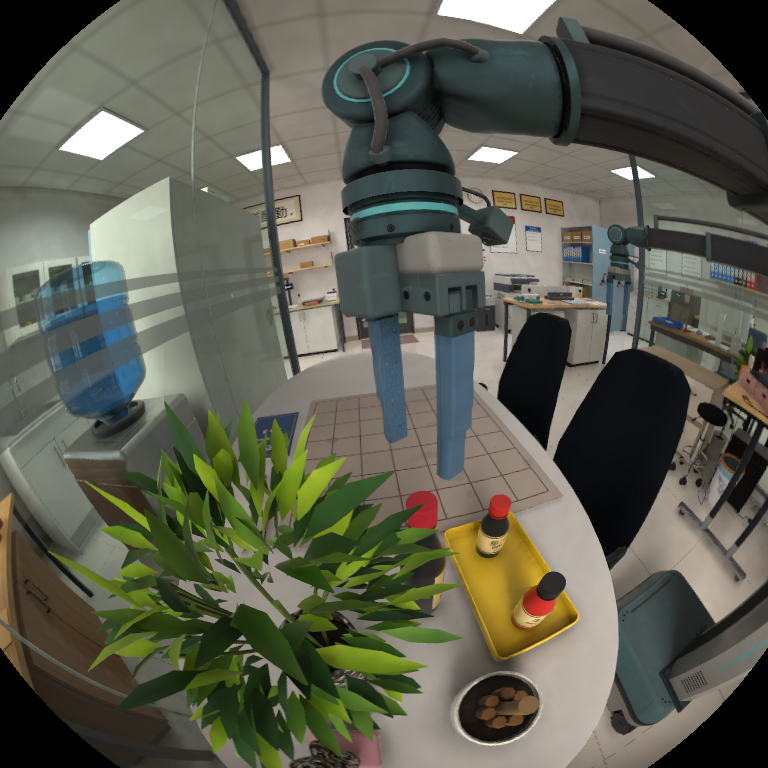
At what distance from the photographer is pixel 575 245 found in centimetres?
419.7

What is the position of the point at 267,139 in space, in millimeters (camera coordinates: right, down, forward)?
(-717, -1505, 1156)

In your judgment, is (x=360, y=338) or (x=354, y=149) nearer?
(x=354, y=149)

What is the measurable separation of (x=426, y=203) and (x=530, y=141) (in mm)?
3960

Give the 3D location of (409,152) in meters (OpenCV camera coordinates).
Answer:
(0.012, -0.111, 0.102)

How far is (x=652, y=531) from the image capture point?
852 millimetres

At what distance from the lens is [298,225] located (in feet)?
12.96

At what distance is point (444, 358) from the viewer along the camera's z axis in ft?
0.47

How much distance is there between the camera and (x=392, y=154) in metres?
0.10

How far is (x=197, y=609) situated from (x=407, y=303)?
0.17m

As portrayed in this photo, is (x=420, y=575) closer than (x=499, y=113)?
No

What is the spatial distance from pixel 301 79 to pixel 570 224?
5.52 metres

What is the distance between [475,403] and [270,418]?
660 mm

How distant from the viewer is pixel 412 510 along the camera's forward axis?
114 mm

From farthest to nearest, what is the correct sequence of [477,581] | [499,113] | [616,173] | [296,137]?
[616,173] > [296,137] > [477,581] > [499,113]

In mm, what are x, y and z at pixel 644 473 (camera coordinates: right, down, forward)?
(599, 206, 424)

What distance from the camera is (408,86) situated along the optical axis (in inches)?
3.21

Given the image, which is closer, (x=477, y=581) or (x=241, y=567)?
(x=241, y=567)

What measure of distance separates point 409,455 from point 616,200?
6833 millimetres

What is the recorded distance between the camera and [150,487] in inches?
4.28

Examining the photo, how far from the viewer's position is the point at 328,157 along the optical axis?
9.129ft

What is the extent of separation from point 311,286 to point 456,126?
15.360 ft

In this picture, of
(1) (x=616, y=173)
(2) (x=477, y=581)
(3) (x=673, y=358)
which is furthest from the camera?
(1) (x=616, y=173)
